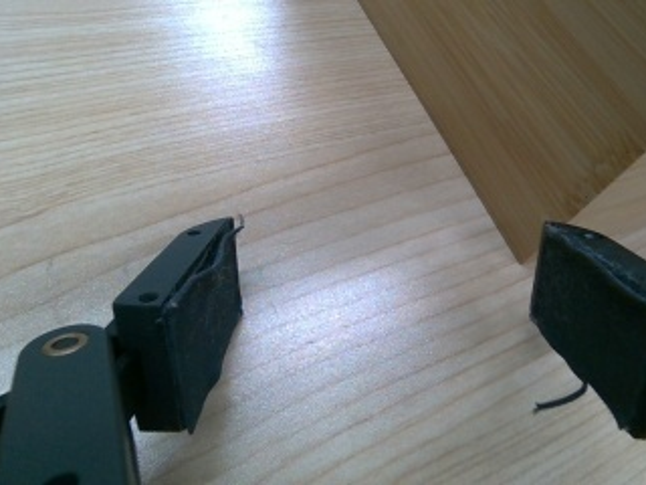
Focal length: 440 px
The depth of the spot at pixel <396, 213> is 5.0 in.
The depth gap between the spot at pixel <194, 314> and the farther spot at pixel <477, 140> is 2.2 in.
The z-distance from the camera to the box wall at <540, 91> is 4.1 in.
The spot at pixel <558, 118> lies at roughly 3.9 in from the camera.
